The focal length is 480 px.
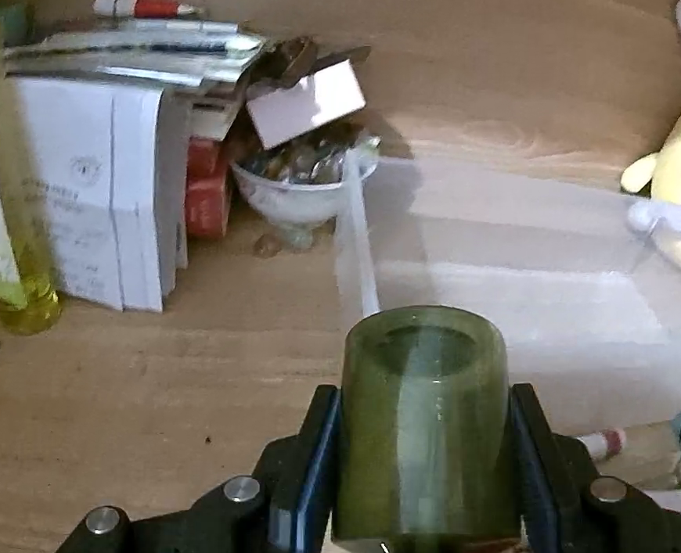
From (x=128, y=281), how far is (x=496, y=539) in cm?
24.0

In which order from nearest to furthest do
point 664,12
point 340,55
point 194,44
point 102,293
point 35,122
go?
point 35,122, point 194,44, point 102,293, point 340,55, point 664,12

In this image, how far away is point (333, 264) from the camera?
12.93 inches

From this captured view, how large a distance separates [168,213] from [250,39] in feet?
0.348

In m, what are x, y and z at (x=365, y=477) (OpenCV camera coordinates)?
(0.004, 0.038, 0.086)

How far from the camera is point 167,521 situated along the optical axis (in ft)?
0.257

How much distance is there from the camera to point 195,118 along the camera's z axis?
0.263 m

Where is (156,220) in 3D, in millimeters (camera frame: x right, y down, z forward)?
(-96, -28, 237)

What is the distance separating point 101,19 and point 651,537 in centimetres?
40.4

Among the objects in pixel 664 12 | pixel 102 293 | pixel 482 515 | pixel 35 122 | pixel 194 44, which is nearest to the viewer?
pixel 482 515

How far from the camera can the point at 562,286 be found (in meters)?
0.337

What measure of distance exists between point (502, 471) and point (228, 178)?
265mm

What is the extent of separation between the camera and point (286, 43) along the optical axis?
31.6 centimetres

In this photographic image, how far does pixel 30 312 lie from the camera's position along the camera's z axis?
241mm

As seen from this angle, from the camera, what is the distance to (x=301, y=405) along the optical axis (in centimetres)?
23.7

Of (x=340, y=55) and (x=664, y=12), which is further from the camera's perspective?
(x=664, y=12)

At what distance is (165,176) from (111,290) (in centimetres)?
7.8

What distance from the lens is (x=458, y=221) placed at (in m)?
0.320

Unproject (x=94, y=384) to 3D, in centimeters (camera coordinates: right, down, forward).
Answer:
(-13.3, 5.6, 22.9)

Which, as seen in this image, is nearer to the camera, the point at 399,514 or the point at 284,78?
the point at 399,514

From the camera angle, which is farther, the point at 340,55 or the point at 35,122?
the point at 340,55

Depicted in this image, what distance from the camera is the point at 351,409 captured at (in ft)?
0.322

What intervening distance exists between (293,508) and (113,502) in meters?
0.156
